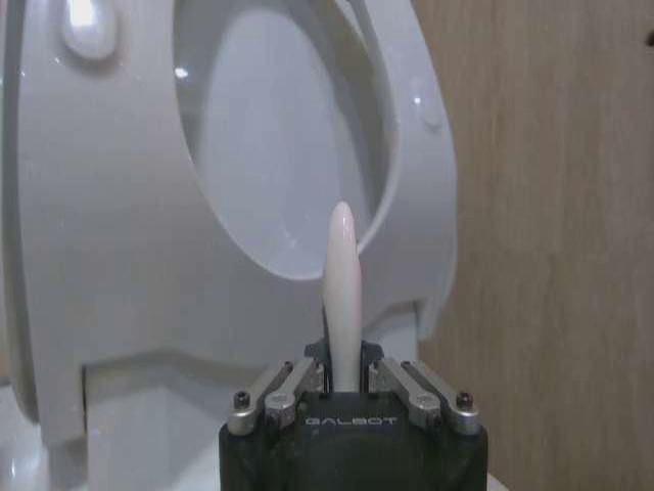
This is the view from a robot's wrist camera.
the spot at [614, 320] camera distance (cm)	48.4
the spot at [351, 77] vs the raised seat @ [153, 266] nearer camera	raised seat @ [153, 266]
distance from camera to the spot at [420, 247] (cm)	34.9
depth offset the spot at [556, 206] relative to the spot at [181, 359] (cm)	28.6
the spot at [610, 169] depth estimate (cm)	48.9
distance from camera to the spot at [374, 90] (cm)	36.9
